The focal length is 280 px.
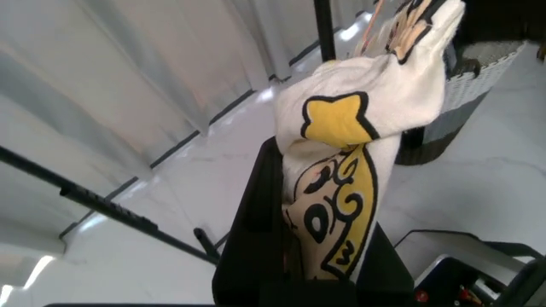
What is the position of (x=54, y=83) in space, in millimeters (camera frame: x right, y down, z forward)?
(-820, -265, 1038)

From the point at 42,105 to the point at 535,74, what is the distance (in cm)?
203.9

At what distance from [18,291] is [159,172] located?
840mm

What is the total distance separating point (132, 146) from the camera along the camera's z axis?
1388mm

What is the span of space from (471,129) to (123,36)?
57.54 inches

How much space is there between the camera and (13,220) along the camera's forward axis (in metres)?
1.206

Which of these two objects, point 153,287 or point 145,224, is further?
point 153,287

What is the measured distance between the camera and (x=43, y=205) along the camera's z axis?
4.156 ft

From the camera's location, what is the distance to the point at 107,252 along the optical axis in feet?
4.265

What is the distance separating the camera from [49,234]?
134.3cm

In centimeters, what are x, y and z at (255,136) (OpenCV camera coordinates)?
(-7.8, -8.8, 143.6)

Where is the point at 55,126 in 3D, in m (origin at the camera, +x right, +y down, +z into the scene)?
(-0.852, -0.104, 1.087)

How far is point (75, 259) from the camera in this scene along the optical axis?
4.340 ft

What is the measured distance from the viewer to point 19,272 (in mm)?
1292

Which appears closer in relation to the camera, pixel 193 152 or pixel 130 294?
pixel 130 294

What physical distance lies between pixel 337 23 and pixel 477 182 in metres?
1.123

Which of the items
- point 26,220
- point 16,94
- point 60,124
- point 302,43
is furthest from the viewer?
point 302,43

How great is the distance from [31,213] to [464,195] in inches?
72.22

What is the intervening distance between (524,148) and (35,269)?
87.37 inches

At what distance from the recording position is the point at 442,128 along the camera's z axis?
0.925 meters

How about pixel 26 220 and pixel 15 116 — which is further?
pixel 26 220

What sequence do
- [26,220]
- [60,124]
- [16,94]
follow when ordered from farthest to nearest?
[26,220], [60,124], [16,94]

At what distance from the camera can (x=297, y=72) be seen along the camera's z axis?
159.3 centimetres
